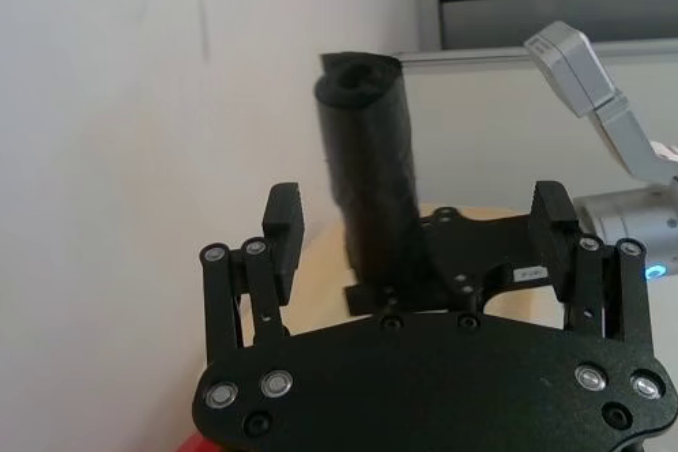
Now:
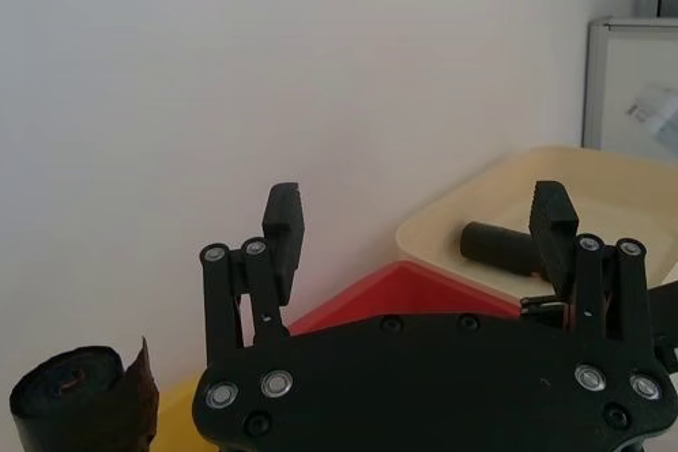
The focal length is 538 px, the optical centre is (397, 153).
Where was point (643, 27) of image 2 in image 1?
[430, 62]
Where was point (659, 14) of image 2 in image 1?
[443, 44]
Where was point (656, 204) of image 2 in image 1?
hidden
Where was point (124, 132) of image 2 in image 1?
out of view
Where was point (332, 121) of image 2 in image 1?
[75, 259]
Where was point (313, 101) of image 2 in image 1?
[37, 241]
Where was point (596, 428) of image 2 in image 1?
on the gripper
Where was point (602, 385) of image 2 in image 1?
on the gripper
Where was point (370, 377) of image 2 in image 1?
on the gripper
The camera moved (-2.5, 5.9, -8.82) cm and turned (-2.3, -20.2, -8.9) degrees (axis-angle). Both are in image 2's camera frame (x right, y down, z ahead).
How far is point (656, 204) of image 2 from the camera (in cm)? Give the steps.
Match in image 1: hidden, so can't triangulate
Depth ≈ 70.4 cm
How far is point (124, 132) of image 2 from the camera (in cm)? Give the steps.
Match in image 1: out of view, so can't triangulate
Depth ≈ 33.9 cm
